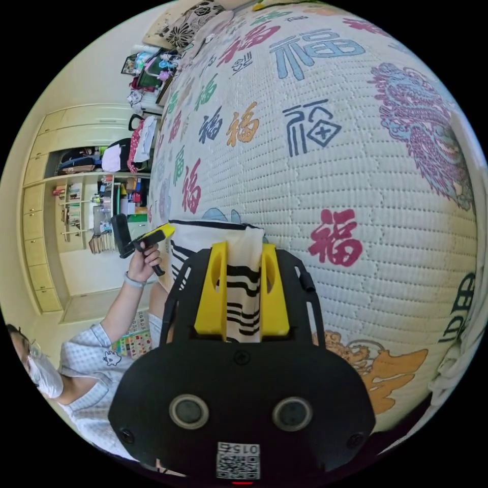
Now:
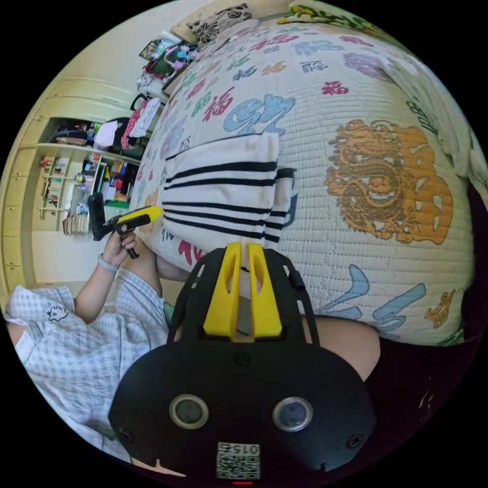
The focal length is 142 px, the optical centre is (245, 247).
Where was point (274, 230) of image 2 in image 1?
hidden
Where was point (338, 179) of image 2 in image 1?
hidden
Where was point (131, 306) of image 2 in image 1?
hidden
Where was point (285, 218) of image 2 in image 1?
hidden
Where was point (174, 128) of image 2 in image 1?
[164, 184]
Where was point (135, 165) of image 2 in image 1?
[149, 178]
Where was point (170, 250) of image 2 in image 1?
hidden
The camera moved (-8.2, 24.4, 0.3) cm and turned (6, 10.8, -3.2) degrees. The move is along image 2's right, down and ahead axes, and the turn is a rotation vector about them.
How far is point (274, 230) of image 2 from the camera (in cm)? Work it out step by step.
Same point in image 1: hidden, so can't triangulate
Depth by eye ≈ 16.6 cm
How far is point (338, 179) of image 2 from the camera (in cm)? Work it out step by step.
Same point in image 1: hidden, so can't triangulate
Depth by eye ≈ 12.3 cm
